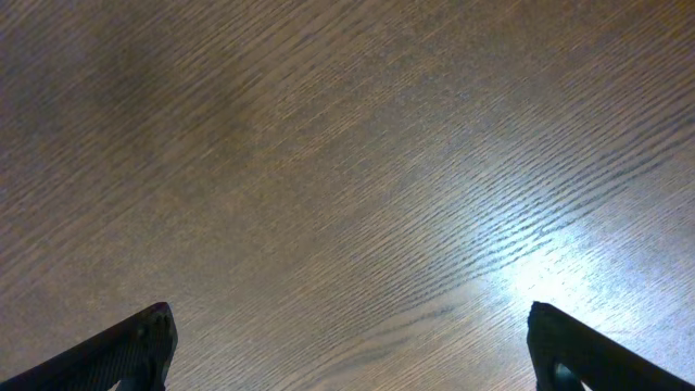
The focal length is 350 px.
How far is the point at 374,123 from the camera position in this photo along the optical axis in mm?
200

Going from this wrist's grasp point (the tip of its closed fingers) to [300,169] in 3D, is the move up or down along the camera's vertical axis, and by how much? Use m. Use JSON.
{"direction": "up", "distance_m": 0.049}

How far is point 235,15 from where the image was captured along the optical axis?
0.184 metres

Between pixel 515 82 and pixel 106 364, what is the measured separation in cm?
22.0

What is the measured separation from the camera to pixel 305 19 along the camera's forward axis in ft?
0.614

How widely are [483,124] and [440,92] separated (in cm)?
3.2

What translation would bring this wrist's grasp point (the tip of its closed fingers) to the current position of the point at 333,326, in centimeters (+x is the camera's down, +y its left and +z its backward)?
(4.9, 0.6, -12.9)

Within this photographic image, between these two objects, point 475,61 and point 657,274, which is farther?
point 657,274

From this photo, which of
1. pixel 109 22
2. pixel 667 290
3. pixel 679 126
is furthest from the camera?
pixel 667 290

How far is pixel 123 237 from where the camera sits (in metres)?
0.203

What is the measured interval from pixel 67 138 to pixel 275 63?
0.396 ft

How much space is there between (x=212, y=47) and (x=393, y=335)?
202mm

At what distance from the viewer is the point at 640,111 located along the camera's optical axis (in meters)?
0.210

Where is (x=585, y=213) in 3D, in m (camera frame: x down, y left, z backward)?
(0.012, -0.152, -0.220)

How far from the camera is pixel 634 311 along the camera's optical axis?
23.7cm

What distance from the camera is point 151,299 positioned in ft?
0.695

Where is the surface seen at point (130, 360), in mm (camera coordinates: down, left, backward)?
(38, 48, -79)

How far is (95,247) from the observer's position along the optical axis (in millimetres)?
203

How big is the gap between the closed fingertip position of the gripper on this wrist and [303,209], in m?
0.118

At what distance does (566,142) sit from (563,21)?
6.9 cm

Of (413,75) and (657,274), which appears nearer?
(413,75)

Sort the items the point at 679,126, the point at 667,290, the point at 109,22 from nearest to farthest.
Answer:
1. the point at 109,22
2. the point at 679,126
3. the point at 667,290

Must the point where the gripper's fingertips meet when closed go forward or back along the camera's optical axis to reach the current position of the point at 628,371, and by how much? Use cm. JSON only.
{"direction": "back", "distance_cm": 3.5}

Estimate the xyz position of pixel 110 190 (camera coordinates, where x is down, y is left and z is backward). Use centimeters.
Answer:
(-0.2, 13.2, -19.8)

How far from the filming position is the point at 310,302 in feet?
0.720

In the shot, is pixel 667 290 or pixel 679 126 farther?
pixel 667 290

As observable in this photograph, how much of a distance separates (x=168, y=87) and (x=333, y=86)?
8.9cm
